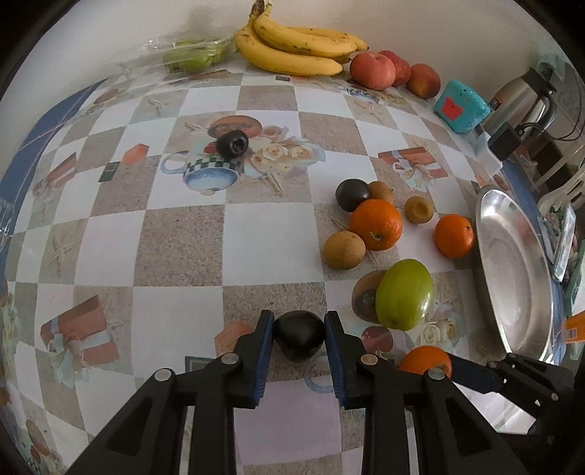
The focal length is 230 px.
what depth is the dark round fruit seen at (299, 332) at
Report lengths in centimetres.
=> 11.0 centimetres
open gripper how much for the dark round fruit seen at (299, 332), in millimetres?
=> 26 millimetres
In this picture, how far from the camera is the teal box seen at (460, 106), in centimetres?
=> 24.3 centimetres
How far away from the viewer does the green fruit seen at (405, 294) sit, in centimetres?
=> 12.2 centimetres
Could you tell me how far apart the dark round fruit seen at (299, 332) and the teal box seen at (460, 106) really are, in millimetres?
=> 433 millimetres
